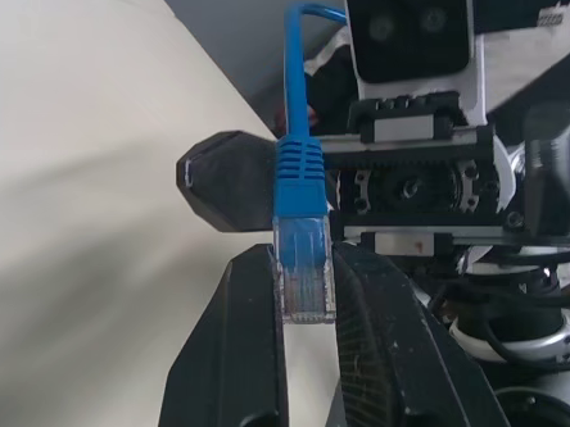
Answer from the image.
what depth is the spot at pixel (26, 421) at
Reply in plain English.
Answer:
The z-distance from the camera to the spot at pixel (26, 421) is 17.3 centimetres.
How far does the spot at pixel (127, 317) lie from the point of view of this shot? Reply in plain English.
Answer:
The depth of the spot at pixel (127, 317) is 24.3 centimetres.
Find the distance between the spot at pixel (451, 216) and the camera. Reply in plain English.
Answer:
Along the camera's viewing axis, the spot at pixel (451, 216) is 17.0 centimetres out.
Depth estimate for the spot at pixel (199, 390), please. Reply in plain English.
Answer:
The picture puts the spot at pixel (199, 390) at a depth of 6.4 centimetres.
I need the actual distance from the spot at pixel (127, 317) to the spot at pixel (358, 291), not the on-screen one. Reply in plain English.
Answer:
The distance from the spot at pixel (127, 317) to the spot at pixel (358, 291) is 19.0 centimetres.
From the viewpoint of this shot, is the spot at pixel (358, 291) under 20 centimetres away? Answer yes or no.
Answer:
Yes.
